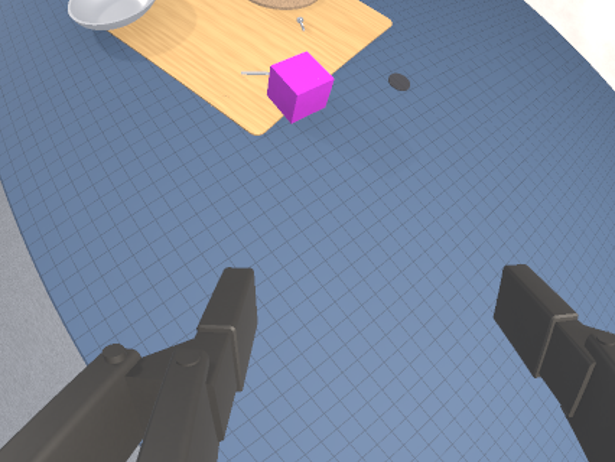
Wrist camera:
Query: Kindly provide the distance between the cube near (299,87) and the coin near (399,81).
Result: 12.9 cm
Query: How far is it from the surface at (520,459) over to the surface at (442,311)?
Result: 14.7 cm
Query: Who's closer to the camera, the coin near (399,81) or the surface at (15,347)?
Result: The coin near (399,81)
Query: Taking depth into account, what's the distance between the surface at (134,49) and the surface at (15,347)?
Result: 110.0 cm
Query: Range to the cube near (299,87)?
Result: 31.3 cm
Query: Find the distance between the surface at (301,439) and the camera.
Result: 25.3 cm
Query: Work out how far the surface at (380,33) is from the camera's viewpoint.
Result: 41.2 cm
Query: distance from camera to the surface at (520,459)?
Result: 26.6 cm
